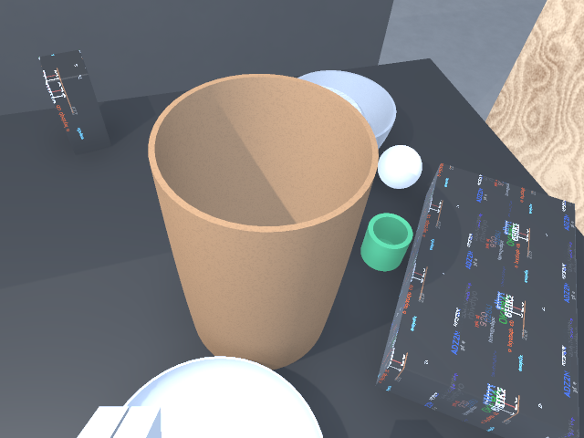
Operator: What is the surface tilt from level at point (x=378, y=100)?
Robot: Around 81 degrees
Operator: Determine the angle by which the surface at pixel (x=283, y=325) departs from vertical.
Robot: Around 1 degree
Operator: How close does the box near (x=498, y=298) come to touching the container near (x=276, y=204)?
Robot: Around 45 millimetres
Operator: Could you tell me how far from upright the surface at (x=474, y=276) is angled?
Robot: Around 90 degrees
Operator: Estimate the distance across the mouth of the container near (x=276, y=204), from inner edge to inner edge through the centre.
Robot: Around 101 millimetres
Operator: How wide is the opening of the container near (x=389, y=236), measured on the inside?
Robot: Around 27 millimetres
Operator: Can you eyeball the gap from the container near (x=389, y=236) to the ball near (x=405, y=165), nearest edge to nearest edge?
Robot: Around 49 millimetres
